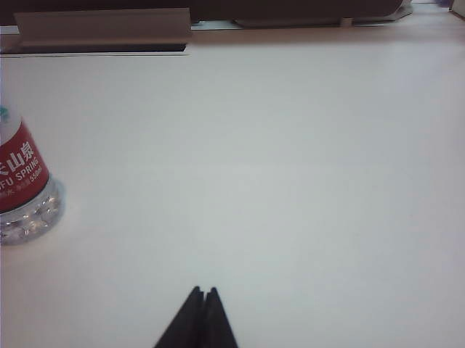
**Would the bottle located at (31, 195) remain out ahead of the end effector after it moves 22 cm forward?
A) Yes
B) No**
B

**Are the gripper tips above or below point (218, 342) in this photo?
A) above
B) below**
A

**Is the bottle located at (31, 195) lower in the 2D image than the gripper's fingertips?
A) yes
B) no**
B

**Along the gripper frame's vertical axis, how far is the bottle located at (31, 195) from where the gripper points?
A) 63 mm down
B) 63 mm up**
A

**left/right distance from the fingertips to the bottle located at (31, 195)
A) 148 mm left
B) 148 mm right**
A

